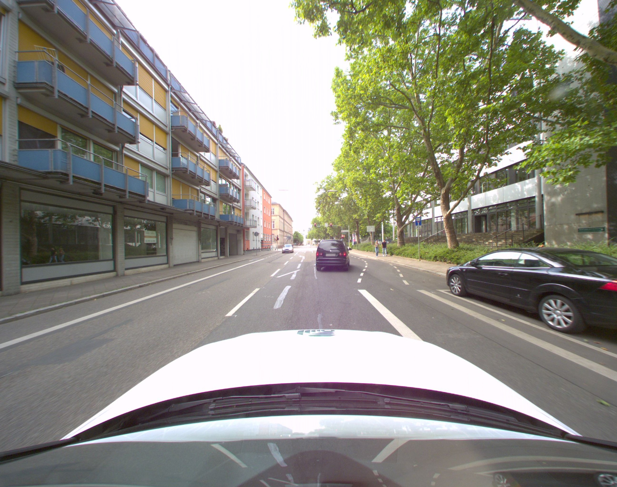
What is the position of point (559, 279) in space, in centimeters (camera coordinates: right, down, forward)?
(435, 65, 407)

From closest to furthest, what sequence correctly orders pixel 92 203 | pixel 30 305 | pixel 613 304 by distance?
pixel 613 304
pixel 30 305
pixel 92 203

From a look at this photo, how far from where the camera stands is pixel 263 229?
44.4 meters

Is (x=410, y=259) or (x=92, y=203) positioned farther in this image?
(x=410, y=259)

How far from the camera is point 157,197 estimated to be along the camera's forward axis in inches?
560

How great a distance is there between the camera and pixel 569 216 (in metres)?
14.4

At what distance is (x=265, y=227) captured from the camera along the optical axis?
46370mm

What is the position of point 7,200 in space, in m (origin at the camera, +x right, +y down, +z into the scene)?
(-9.29, -1.25, 7.02)

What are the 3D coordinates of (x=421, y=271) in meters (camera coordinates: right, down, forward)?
(5.78, 1.57, 12.31)

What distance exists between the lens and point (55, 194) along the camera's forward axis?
8.42 meters

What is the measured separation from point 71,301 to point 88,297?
19.2 inches

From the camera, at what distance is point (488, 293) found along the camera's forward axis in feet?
18.7

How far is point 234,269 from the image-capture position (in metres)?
15.2

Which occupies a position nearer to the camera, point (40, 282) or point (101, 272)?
point (40, 282)

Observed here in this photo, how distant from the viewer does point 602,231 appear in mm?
12805

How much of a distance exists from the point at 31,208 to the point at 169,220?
21.8 ft

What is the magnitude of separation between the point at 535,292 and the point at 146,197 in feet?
46.4

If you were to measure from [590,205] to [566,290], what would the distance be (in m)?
15.4

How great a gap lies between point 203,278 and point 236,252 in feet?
67.5

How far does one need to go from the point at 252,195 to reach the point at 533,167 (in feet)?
110

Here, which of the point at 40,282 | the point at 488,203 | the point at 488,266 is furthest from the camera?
the point at 488,203

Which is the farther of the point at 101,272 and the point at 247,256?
the point at 247,256

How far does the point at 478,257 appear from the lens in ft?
19.7
